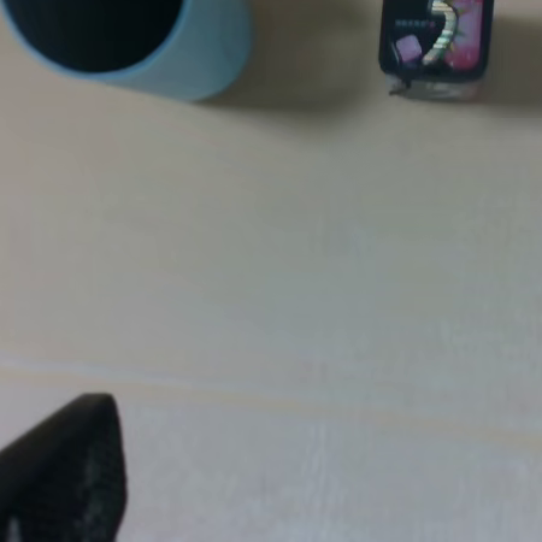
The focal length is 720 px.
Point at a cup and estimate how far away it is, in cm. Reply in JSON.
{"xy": [117, 19], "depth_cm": 32.2}
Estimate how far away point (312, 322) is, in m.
0.365
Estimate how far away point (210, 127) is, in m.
0.358
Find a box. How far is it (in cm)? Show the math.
Pixel: (439, 31)
Edges: (381, 27), (491, 34)
Span in pixels = √((491 - 381)² + (34 - 27)²) = 110 px
Real span ≈ 4.0 cm
Depth = focal length · real span / span in pixels = 720 · 4.0 / 110 = 26.2 cm
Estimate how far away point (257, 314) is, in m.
0.368
